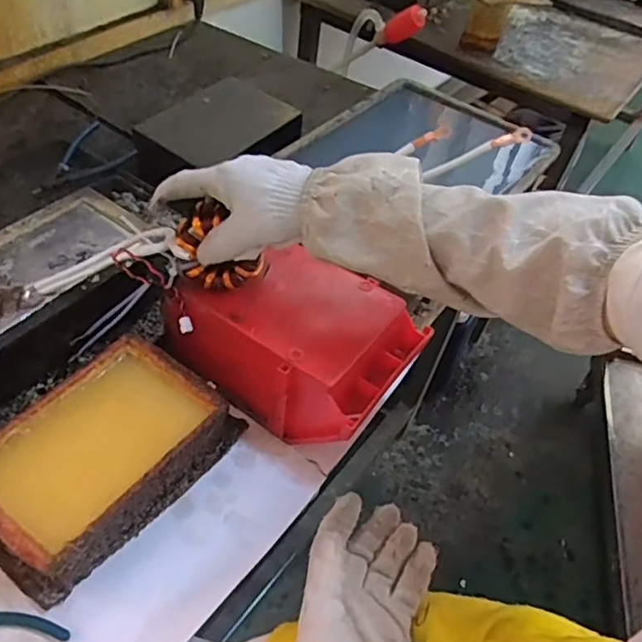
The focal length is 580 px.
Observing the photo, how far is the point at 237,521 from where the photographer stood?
20.24 inches

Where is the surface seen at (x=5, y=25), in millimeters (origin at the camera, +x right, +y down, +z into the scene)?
(-520, -488, 950)

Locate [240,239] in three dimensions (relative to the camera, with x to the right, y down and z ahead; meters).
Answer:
(-0.068, -0.068, 0.488)

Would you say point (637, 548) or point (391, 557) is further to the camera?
point (637, 548)

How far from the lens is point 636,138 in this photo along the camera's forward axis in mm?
2535

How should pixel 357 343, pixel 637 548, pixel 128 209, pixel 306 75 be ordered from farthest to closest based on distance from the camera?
pixel 637 548
pixel 306 75
pixel 128 209
pixel 357 343

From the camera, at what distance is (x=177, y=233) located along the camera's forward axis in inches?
20.38

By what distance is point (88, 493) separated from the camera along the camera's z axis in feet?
1.671

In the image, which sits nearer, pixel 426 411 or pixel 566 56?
pixel 566 56

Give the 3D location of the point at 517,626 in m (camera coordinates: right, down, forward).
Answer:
(0.156, 0.242, 0.463)

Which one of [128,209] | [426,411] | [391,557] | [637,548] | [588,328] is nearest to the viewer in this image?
[588,328]

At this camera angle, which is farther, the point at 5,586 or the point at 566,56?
the point at 566,56

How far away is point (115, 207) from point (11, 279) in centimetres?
14.4

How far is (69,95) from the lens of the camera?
0.994m

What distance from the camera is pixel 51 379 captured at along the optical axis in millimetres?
582

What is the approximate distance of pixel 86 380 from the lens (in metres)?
0.532

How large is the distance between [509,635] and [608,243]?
304 mm

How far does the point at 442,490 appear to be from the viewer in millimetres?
1429

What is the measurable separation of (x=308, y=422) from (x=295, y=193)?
210 millimetres

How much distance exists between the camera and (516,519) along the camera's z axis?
4.662 feet

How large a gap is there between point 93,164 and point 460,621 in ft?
2.381

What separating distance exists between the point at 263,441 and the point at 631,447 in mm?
1127

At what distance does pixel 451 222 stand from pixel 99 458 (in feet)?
1.210
